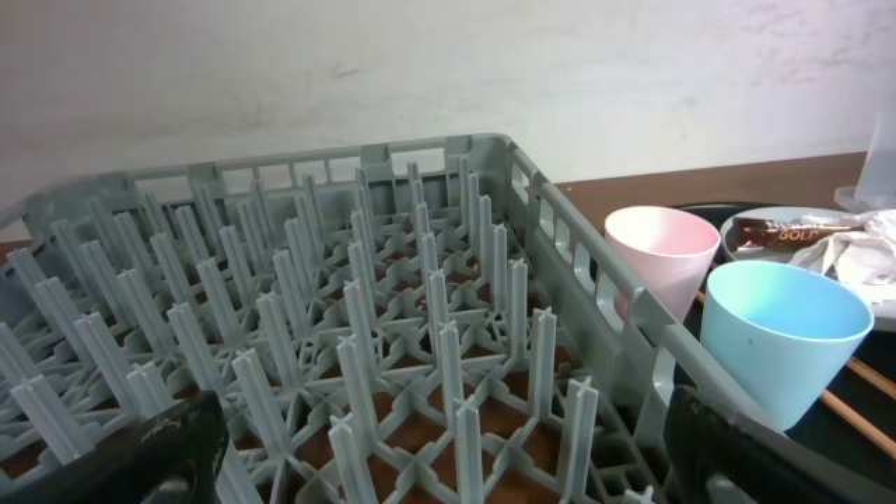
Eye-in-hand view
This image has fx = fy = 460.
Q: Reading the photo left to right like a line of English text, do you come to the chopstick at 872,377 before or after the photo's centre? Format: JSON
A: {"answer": "after"}
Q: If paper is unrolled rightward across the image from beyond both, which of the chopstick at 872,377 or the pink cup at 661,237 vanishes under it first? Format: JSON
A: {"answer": "the pink cup"}
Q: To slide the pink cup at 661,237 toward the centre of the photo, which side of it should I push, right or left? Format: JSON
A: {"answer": "right"}
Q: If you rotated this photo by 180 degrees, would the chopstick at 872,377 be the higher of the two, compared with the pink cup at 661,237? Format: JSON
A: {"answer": "yes"}
